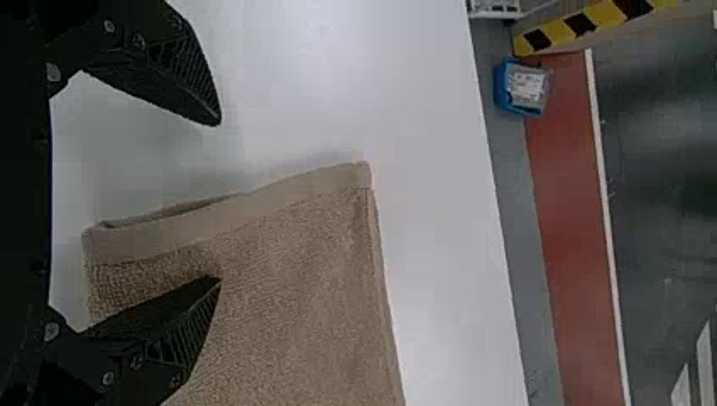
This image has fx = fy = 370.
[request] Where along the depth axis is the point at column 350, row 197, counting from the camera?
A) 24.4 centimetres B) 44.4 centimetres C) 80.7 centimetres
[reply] A)
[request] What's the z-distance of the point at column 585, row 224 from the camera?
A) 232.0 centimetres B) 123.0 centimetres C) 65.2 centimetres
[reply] A)
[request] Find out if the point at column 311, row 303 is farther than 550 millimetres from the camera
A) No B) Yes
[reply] A)
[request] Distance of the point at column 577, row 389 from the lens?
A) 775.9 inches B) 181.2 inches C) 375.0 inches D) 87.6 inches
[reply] D)
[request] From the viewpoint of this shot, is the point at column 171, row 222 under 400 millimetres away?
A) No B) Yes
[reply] B)
